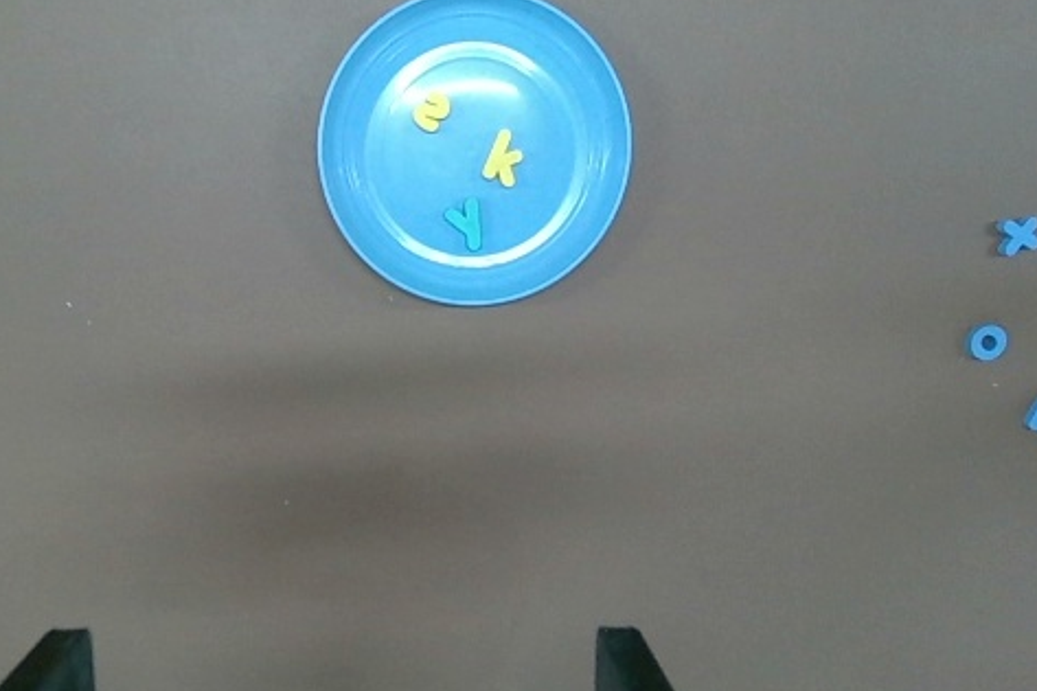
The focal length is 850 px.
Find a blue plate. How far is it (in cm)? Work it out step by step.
Location: (474, 134)
Opposite edges: (318, 145), (630, 145)
Size in the image = 630 − 318 = 312 px
Physical size ≈ 19.7 cm
Depth = focal length × physical size / size in the image = 850 × 19.7 / 312 = 53.7 cm
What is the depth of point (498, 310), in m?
0.579
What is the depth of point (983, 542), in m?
0.613
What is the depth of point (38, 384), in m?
0.584
